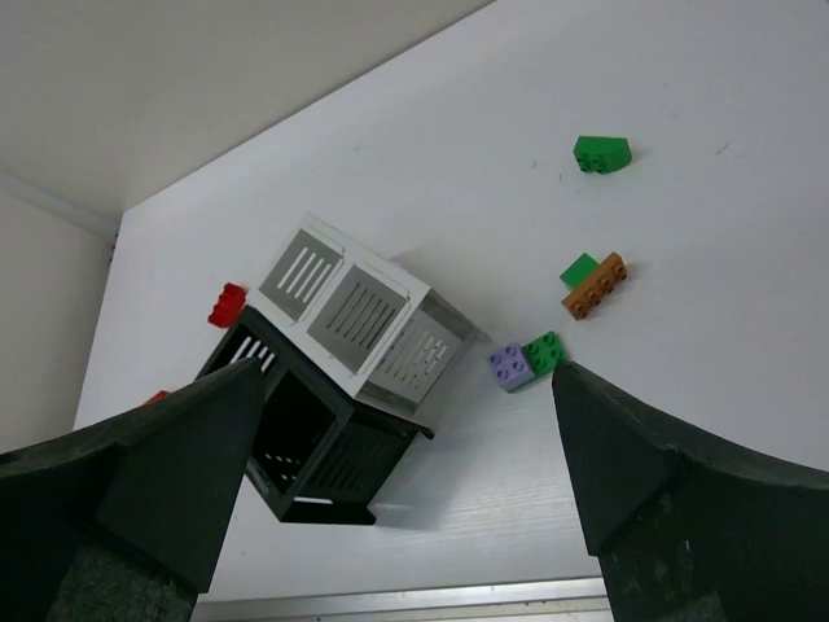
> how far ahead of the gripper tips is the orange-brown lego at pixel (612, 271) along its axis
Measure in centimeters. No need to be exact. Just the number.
23
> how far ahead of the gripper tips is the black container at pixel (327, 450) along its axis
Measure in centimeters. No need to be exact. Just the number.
8
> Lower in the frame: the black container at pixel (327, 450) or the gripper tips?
The black container at pixel (327, 450)
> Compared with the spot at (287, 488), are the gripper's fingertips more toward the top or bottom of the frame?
Top
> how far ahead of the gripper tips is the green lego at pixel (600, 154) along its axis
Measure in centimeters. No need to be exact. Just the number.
34
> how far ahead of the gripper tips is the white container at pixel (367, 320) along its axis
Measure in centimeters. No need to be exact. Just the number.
22
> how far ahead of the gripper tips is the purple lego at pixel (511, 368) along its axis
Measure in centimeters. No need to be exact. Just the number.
17
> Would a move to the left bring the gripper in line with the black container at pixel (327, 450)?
Yep
